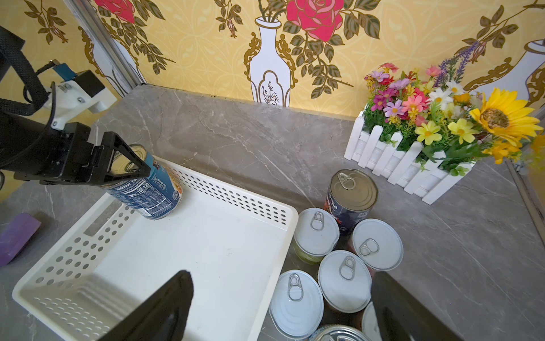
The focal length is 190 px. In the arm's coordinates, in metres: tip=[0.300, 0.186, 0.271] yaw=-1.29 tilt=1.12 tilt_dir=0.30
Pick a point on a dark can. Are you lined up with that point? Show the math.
Dark can: pixel (352, 192)
Where the gripper would land if lowered straight down: (285, 311)
Offset right in the picture ≈ 0.108 m
Offset up in the picture ≈ 0.141 m
Picture right, in the arm's axes = (cos(yaw), sin(yaw)) = (cos(-1.29), sin(-1.29)) = (0.277, -0.961)
Picture up, in the arm's axes = (-sin(yaw), cos(yaw)) = (0.961, 0.277)
Move = offset right × picture right + offset up × picture up = 0.108 × (0.277, -0.961) + 0.141 × (0.961, 0.277) = (0.165, -0.065) m
Goal = tip + move = (0.300, 0.186) + (0.165, -0.065) = (0.465, 0.121) m
Length of the move = √(0.165² + (-0.065)²) = 0.177 m
Lined up (within 0.02 m)? 0.177 ≥ 0.02, so no
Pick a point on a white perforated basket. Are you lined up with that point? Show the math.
White perforated basket: pixel (224, 237)
Where the gripper would land if lowered straight down: (285, 311)
Offset right in the picture ≈ -0.118 m
Offset up in the picture ≈ 0.115 m
Picture right, in the arm's axes = (cos(yaw), sin(yaw)) = (cos(-1.29), sin(-1.29)) = (0.277, -0.961)
Picture up, in the arm's axes = (-sin(yaw), cos(yaw)) = (0.961, 0.277)
Move = offset right × picture right + offset up × picture up = -0.118 × (0.277, -0.961) + 0.115 × (0.961, 0.277) = (0.078, 0.145) m
Goal = tip + move = (0.300, 0.186) + (0.078, 0.145) = (0.378, 0.331) m
Length of the move = √(0.078² + 0.145²) = 0.165 m
Lined up (within 0.02 m)? 0.165 ≥ 0.02, so no
